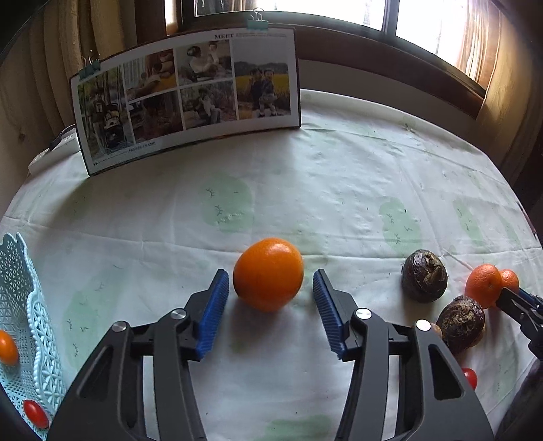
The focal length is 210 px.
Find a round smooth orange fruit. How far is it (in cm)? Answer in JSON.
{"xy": [267, 274], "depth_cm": 9.9}
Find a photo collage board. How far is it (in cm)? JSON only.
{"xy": [186, 98], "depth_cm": 19.6}
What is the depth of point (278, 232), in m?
0.15
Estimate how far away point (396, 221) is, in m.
0.16
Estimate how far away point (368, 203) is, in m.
0.17
